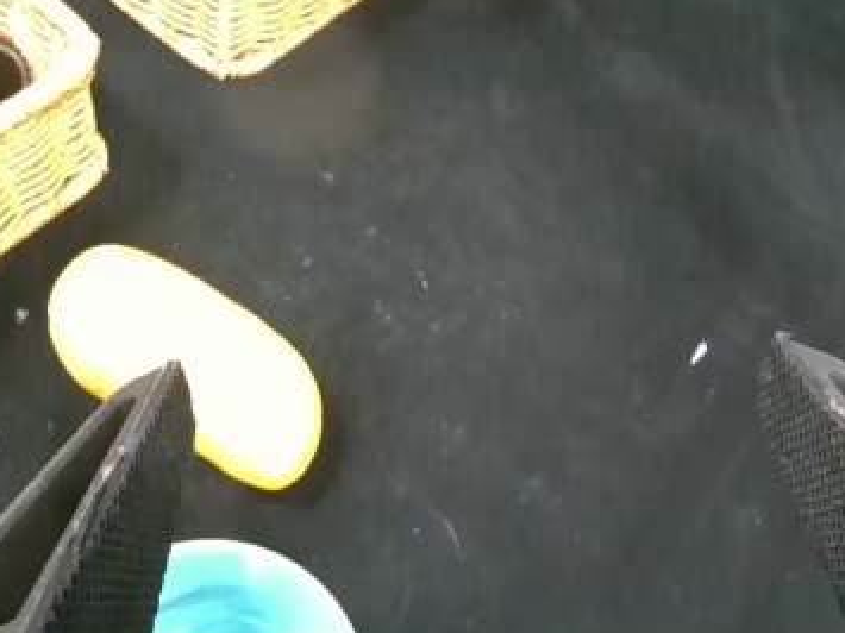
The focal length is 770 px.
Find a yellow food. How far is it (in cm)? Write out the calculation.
Position in the image: (139, 317)
Edges: (58, 284), (319, 440)
Span in pixels = √((319 − 58)² + (440 − 284)²) = 304 px
Physical span ≈ 11.2 cm
Distance = focal length × physical span / span in pixels = 770 × 11.2 / 304 = 28.4 cm
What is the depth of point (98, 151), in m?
0.343
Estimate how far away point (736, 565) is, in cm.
34.0
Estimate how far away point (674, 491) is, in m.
0.349
